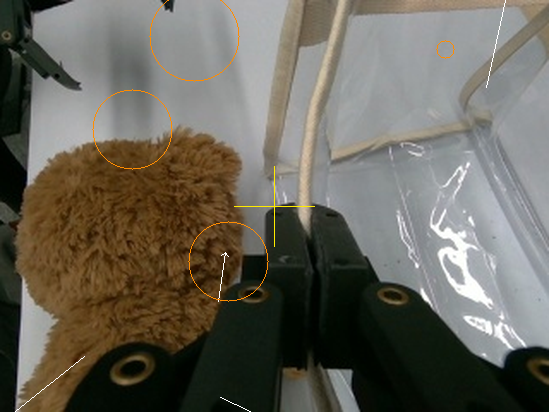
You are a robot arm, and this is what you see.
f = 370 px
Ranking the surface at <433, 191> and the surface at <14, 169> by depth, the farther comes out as the surface at <14, 169>.
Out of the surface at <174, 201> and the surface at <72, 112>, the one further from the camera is the surface at <72, 112>.
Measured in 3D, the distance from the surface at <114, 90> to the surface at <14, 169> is 10 inches.
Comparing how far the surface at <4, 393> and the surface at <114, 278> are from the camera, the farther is the surface at <4, 393>.
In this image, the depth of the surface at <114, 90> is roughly 15 inches.
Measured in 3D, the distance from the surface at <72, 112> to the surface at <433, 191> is 14 inches.
